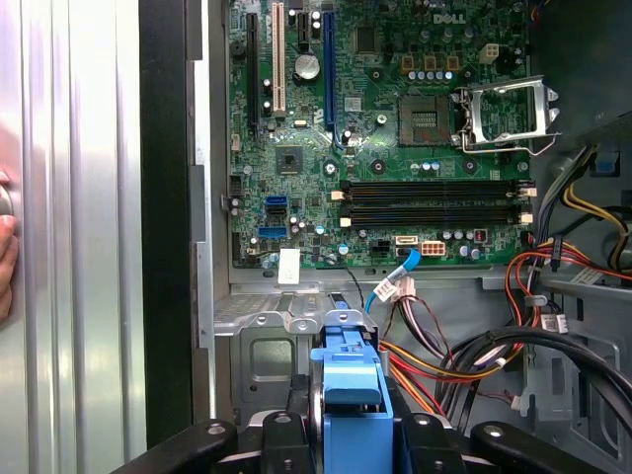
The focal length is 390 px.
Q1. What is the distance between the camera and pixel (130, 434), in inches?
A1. 13.0 inches.

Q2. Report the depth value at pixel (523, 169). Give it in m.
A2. 0.319 meters.

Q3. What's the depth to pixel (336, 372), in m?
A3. 0.118 meters.

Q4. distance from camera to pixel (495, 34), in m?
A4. 0.319 meters.

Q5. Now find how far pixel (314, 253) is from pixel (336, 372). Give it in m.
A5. 0.200 meters.

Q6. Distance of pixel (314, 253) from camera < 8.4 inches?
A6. No.

